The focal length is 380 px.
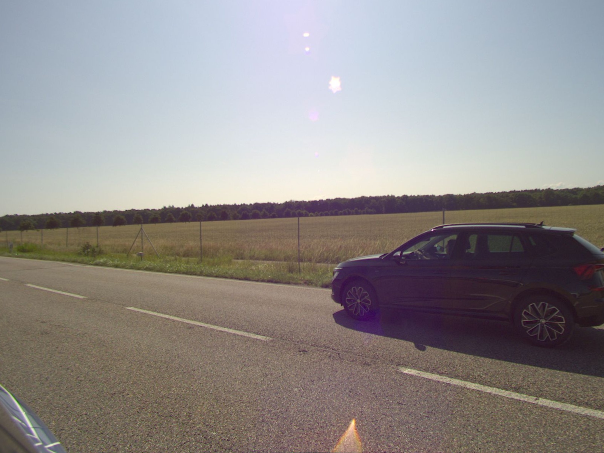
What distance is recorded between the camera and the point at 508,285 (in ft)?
15.6

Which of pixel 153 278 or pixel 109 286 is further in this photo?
pixel 153 278

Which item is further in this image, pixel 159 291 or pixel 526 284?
pixel 159 291

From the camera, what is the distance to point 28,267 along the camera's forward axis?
74.2ft

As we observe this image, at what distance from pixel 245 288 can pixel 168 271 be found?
208 inches

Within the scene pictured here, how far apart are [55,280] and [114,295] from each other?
240 inches

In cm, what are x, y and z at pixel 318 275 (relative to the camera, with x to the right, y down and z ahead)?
(55, 153, 1227)

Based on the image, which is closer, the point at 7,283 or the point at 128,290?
the point at 128,290

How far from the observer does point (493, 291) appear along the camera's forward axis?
4862 millimetres

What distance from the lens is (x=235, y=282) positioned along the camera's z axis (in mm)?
11793

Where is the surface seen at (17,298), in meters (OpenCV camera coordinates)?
(-7.89, 1.93, 10.90)

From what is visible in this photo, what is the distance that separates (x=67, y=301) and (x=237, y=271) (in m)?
6.05

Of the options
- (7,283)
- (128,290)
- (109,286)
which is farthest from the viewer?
(7,283)

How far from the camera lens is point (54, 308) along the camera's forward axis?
9154 millimetres

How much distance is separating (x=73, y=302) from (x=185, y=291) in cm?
270

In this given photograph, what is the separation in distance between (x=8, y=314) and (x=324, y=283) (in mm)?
7449

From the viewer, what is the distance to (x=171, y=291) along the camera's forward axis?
11203 millimetres

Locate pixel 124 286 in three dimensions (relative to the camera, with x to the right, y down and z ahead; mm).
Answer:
(-5841, 1904, 12710)

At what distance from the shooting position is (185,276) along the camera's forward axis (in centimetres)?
1369

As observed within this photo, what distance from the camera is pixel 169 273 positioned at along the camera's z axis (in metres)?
14.6

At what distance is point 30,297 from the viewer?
1093 cm

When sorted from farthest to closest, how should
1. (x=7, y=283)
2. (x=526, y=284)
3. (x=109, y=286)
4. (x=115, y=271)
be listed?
(x=115, y=271) > (x=7, y=283) > (x=109, y=286) > (x=526, y=284)

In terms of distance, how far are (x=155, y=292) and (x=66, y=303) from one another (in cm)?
214
